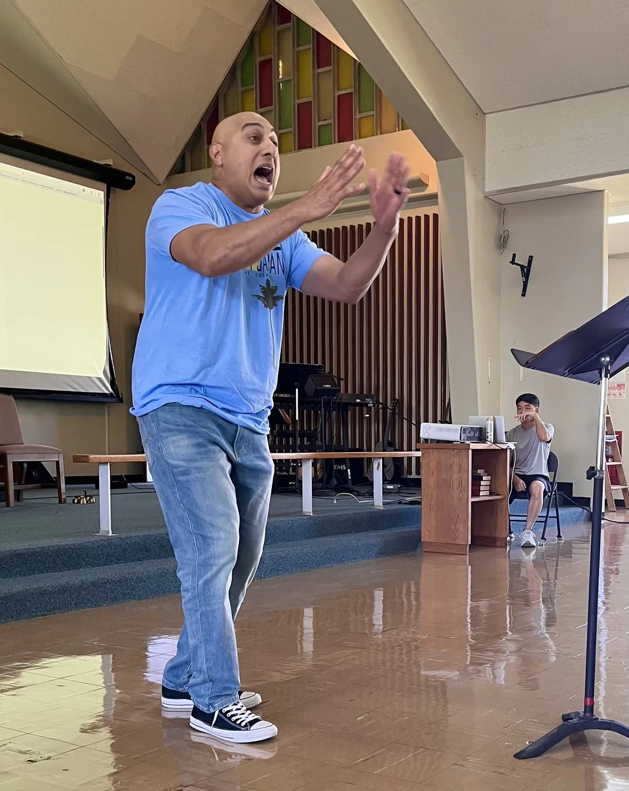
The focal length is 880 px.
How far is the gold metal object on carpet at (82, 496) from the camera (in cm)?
694.5
